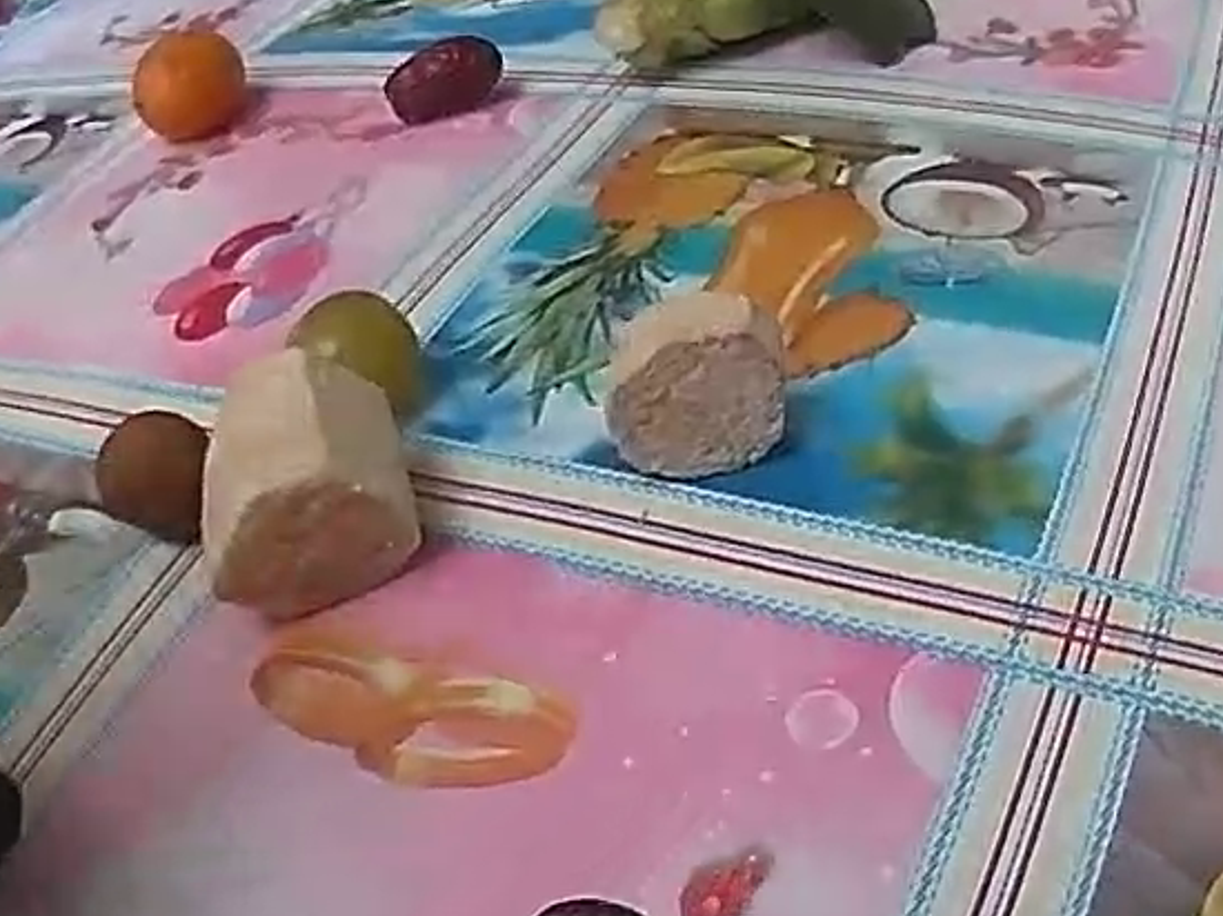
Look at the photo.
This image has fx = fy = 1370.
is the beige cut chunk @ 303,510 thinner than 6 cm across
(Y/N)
Y
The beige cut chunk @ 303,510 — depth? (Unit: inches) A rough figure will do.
8 in
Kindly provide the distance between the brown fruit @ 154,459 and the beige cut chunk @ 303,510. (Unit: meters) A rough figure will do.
0.04 m
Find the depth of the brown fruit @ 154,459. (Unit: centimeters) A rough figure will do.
22 cm
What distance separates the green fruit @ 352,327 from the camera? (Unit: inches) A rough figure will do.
9 in
